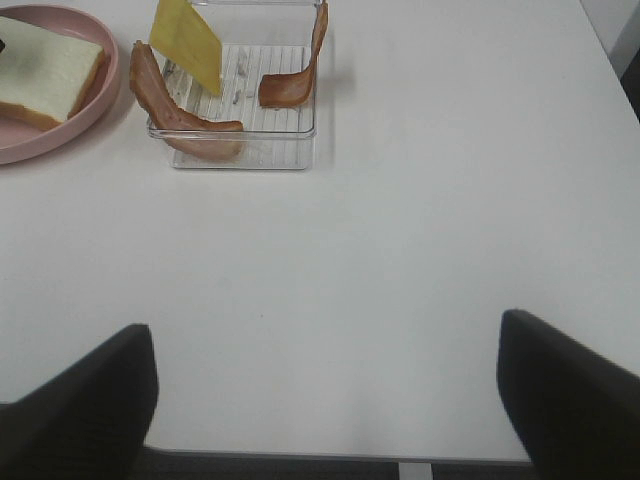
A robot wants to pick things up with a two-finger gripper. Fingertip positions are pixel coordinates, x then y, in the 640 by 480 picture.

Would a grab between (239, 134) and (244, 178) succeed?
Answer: Yes

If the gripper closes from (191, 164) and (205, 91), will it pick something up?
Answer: Yes

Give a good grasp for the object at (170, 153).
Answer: [[121, 82], [211, 98]]

